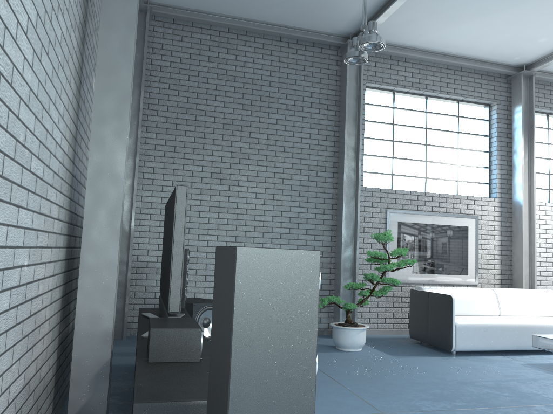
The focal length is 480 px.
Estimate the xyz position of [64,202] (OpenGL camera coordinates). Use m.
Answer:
(-1.17, 0.03, -2.63)

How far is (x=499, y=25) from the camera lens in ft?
19.6

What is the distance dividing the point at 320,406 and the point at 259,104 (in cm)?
410

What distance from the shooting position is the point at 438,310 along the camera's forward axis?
18.0 feet

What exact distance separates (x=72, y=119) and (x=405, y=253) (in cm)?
374

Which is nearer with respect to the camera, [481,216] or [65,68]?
[65,68]

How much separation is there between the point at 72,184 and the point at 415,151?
5385 millimetres

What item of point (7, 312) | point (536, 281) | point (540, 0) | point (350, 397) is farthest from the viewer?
point (536, 281)

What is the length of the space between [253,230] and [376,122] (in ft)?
8.07

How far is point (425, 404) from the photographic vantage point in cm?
345

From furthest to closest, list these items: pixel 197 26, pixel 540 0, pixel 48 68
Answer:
pixel 197 26 → pixel 540 0 → pixel 48 68

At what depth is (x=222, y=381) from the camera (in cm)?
119

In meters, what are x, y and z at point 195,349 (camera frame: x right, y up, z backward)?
(-0.39, -0.69, -2.30)

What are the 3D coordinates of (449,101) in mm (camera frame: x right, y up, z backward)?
(2650, 1616, -7331)

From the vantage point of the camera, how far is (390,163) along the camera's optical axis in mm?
6969

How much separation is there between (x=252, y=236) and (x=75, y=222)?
318 centimetres

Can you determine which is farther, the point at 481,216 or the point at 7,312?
the point at 481,216

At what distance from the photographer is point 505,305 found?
612 centimetres

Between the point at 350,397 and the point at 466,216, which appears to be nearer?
the point at 350,397

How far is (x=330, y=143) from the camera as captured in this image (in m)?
6.53

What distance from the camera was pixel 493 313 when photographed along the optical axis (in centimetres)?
603

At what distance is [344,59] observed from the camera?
16.8 feet

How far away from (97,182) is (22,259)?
0.99m
